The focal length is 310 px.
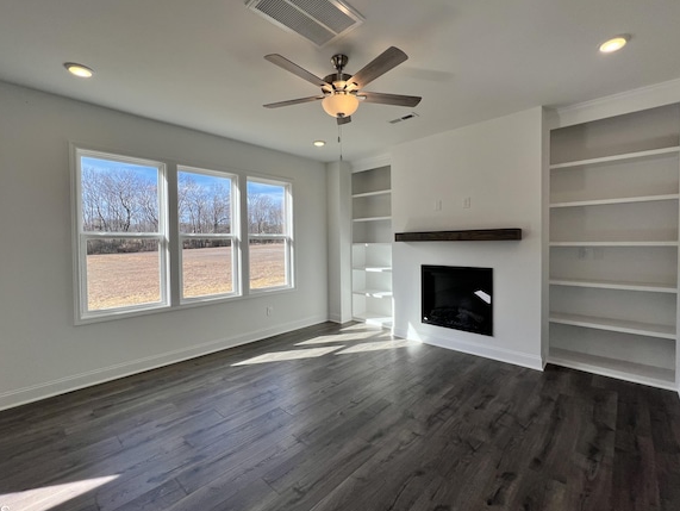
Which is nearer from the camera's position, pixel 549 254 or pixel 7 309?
pixel 7 309

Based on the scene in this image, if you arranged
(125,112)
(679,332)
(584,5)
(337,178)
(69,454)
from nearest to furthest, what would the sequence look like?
(584,5), (69,454), (679,332), (125,112), (337,178)

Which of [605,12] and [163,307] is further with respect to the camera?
[163,307]

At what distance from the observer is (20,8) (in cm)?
178

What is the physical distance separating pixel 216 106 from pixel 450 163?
268cm

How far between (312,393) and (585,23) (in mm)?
3325

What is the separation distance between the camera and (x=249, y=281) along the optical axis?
438 cm

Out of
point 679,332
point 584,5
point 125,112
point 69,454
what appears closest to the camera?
point 584,5

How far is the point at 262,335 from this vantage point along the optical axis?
14.7 ft

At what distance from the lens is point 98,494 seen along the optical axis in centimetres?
177

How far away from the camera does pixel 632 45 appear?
2.10 metres

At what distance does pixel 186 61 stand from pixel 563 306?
170 inches

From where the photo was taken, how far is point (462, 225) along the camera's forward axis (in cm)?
373

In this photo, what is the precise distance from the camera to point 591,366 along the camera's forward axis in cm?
314

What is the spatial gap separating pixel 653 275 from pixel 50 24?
16.9 ft

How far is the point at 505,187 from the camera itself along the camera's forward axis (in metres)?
3.39

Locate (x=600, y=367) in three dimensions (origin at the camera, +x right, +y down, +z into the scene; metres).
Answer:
(2.61, 1.12, 3.08)

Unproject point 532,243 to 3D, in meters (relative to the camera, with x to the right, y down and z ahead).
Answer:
(2.00, -0.12, 3.21)

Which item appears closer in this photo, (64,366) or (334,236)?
(64,366)

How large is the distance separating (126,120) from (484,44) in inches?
133

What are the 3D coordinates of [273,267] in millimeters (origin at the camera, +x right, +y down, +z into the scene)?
(-995, 177, 4752)

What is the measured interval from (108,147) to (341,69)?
8.23ft

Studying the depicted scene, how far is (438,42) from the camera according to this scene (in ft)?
6.76
